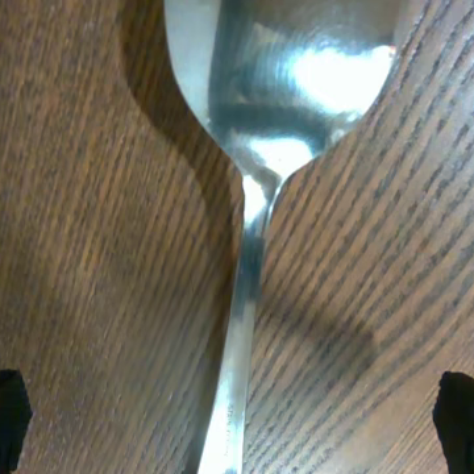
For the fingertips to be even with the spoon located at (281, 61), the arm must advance 1.7 centimetres.
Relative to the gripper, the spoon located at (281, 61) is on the right.
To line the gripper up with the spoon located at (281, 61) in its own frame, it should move 1.1 centimetres right and 6.8 centimetres up.
